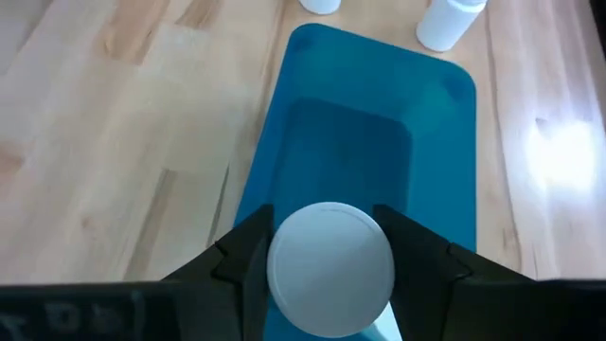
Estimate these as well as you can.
Q: Kindly provide the distance between pixel <329, 238> and the white pill bottle located at <331, 269>.
A: ~0.8cm
Q: Kindly provide the distance between pixel <129, 66> and pixel <119, 48>.
A: ~2.0cm
Q: Kindly provide the distance between pixel <341, 176> and pixel <276, 168>.
A: ~5.0cm
Q: Kindly provide the distance between pixel <64, 247> and pixel <377, 98>.
A: ~23.8cm
Q: What is the distance between the camera and the white pill bottle located at <331, 269>?
A: ~8.0cm
